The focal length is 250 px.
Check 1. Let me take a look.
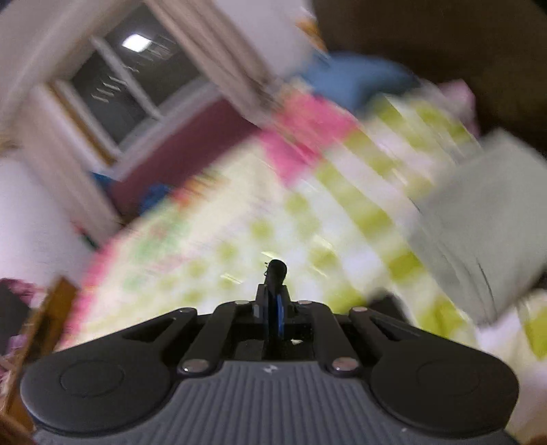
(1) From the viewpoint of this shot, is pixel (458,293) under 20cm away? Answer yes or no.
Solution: No
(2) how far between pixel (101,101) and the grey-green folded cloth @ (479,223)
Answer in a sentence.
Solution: Taking depth into account, pixel (101,101) and the grey-green folded cloth @ (479,223) are 301.2cm apart.
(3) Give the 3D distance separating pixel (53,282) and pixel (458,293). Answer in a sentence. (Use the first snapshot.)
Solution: The distance from pixel (53,282) to pixel (458,293) is 220.0cm.
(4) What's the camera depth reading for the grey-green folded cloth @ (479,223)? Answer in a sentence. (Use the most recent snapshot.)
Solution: The z-distance from the camera to the grey-green folded cloth @ (479,223) is 22.2cm.
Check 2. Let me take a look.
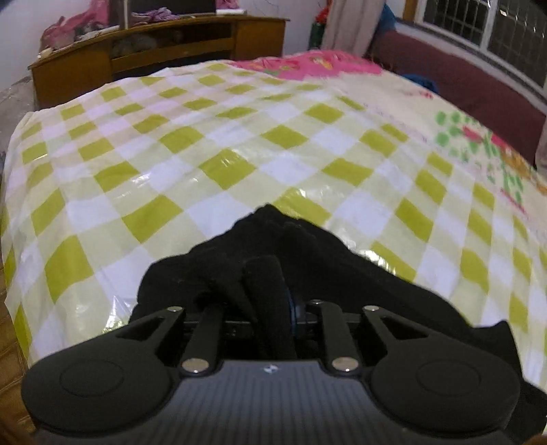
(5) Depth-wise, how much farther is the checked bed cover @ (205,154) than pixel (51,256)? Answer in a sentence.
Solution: The distance from the camera to the checked bed cover @ (205,154) exceeds that to pixel (51,256) by 13.0cm.
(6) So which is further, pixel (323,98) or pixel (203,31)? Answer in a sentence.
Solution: Between pixel (323,98) and pixel (203,31), the more distant from the lens is pixel (203,31).
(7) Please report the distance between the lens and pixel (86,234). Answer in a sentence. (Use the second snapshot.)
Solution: Pixel (86,234) is at a depth of 20.9cm.
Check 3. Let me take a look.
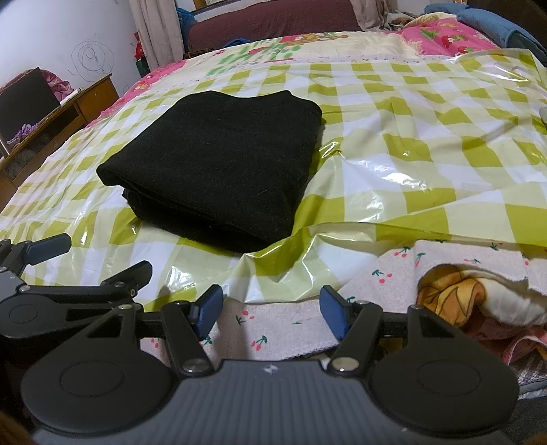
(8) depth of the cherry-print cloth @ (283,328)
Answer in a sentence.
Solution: The cherry-print cloth @ (283,328) has a depth from the camera of 14.5cm.
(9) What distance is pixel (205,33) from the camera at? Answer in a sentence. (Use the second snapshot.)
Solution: The range from the camera to pixel (205,33) is 103.1cm.
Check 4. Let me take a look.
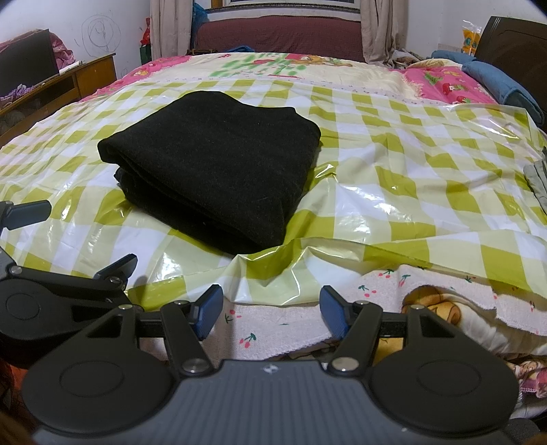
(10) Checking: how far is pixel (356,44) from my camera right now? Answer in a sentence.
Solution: By my estimate, pixel (356,44) is 167.1cm from the camera.
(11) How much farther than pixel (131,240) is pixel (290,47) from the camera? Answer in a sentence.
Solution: The difference in camera distance, pixel (290,47) minus pixel (131,240), is 162.3cm.
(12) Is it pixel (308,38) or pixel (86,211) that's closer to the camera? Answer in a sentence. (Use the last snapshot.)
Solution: Of pixel (308,38) and pixel (86,211), the one in front from the camera's view is pixel (86,211).
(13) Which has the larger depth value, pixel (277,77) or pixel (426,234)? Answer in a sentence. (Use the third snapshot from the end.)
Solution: Looking at pixel (277,77) and pixel (426,234), the one further back is pixel (277,77).
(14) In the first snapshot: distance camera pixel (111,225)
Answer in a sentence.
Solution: From the lens, pixel (111,225) is about 231.4cm away.
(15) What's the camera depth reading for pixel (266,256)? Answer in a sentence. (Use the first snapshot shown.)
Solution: The distance from the camera to pixel (266,256) is 52.3cm.
